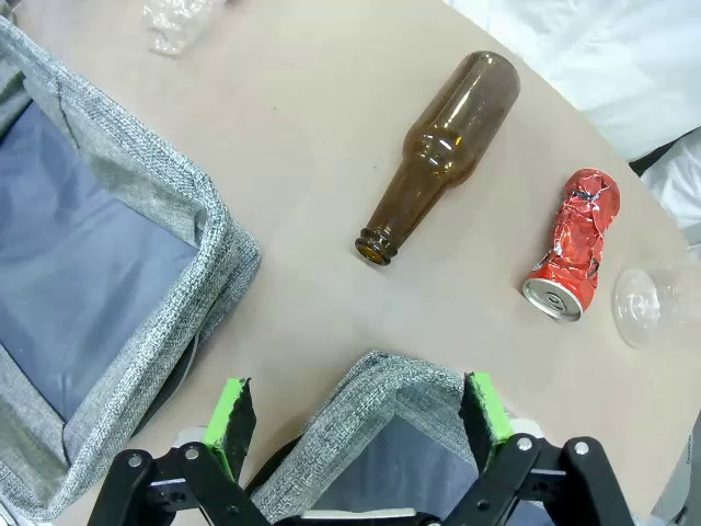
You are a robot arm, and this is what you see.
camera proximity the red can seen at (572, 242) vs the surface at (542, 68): the red can seen at (572, 242)
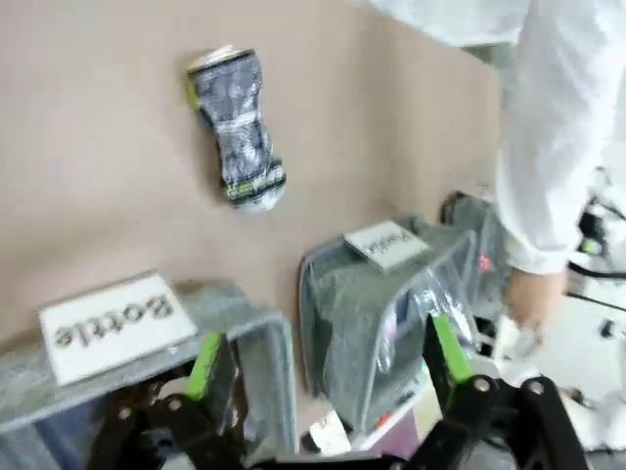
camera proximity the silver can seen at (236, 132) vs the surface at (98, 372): the surface at (98, 372)
